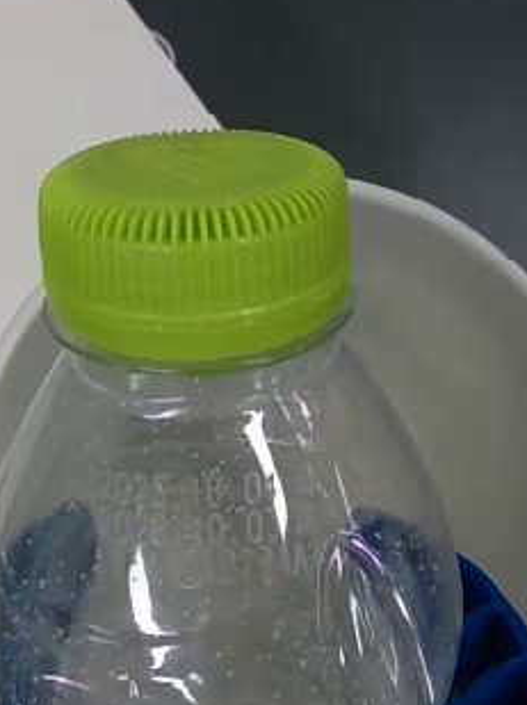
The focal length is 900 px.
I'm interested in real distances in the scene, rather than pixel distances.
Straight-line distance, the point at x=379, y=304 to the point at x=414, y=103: 101.3 cm.
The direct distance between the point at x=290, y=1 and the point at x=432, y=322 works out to 112.0 cm.
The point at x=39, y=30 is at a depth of 55.4 cm.
